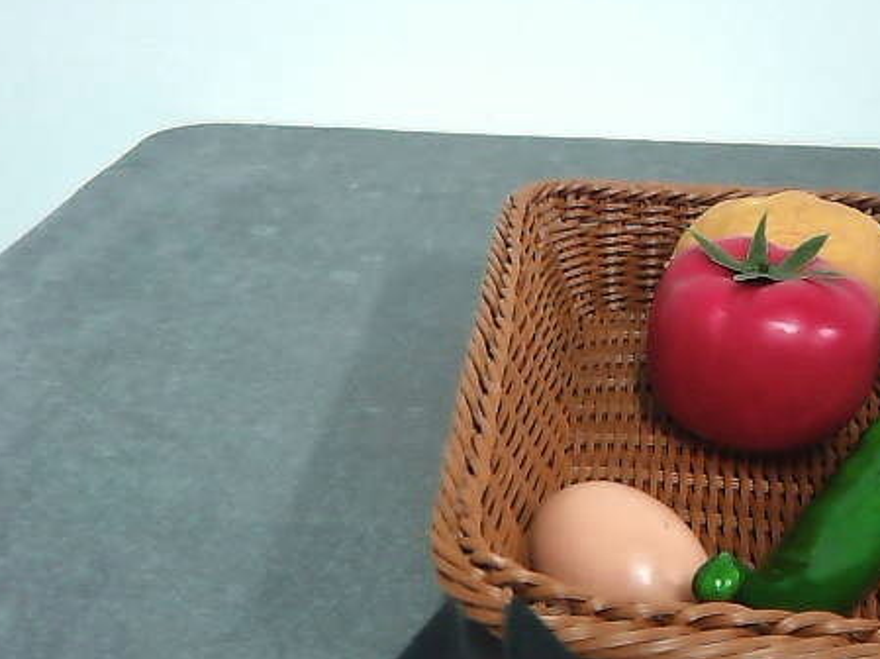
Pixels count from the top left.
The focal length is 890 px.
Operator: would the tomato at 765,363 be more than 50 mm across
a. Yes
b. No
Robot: a. Yes
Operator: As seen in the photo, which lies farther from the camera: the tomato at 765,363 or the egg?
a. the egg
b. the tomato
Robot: b. the tomato
